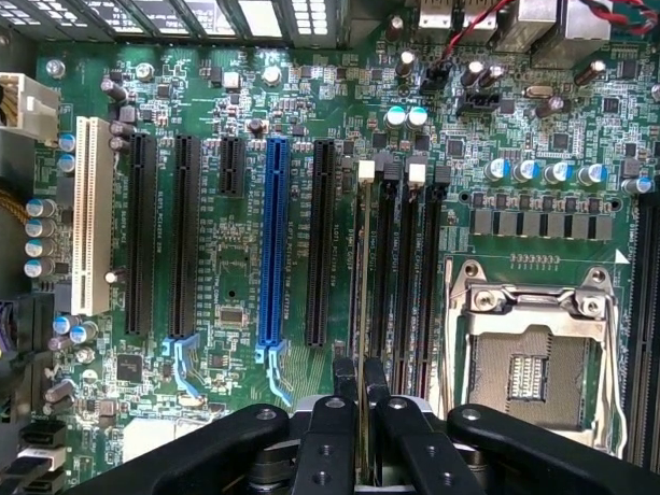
The processor socket seen at (x=534, y=365) has a depth from the camera of 189 millimetres.
The green motherboard seen at (x=228, y=300) appears at a camera distance of 194 millimetres.
From the lens, the point at (x=604, y=150) is about 187 millimetres away.
Judging by eye, the point at (x=575, y=115) is 187 millimetres from the camera.
